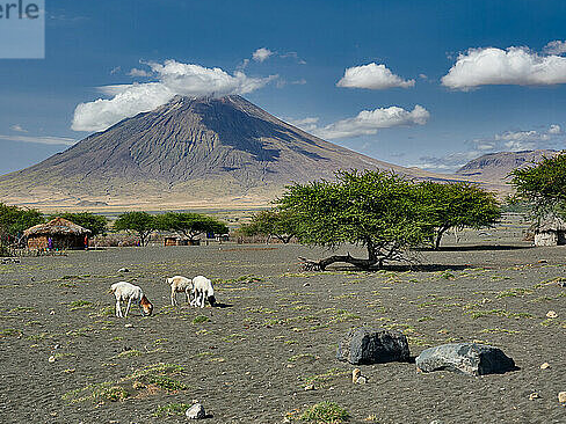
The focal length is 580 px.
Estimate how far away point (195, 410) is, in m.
8.078
